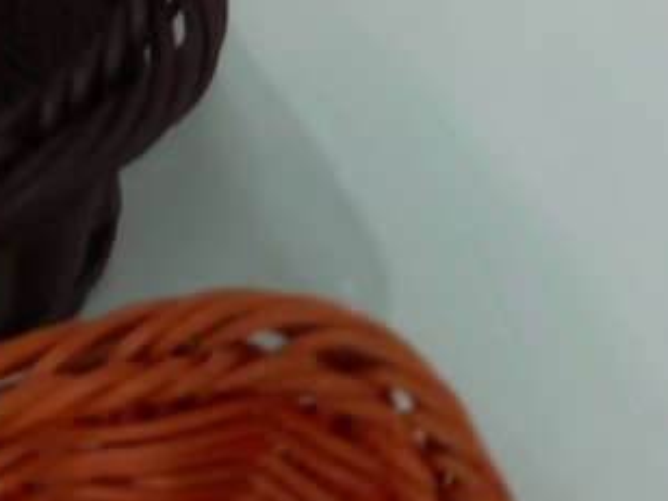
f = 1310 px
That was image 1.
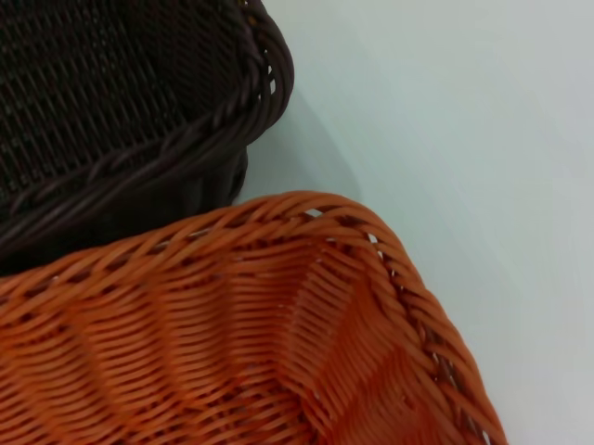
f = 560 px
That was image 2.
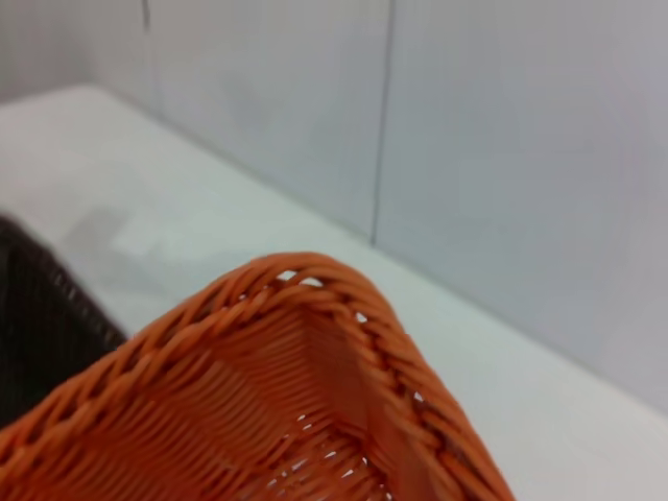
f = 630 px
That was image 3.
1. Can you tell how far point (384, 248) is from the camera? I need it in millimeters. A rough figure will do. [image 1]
352 millimeters
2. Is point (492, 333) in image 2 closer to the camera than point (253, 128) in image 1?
Yes
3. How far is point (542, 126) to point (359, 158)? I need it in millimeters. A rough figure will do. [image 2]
120 millimeters
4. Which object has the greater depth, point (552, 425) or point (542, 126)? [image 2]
Point (542, 126)
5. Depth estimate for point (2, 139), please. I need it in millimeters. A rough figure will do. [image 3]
857 millimeters
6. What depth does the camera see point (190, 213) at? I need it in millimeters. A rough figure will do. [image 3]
729 millimeters
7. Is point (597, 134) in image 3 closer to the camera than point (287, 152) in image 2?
No
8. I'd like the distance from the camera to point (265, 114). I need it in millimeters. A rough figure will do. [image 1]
368 millimeters
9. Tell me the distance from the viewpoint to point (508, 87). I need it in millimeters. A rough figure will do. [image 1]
380 millimeters
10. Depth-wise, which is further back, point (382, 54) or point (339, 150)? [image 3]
Point (339, 150)
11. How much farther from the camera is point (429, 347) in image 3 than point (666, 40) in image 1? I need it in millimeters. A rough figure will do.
175 millimeters
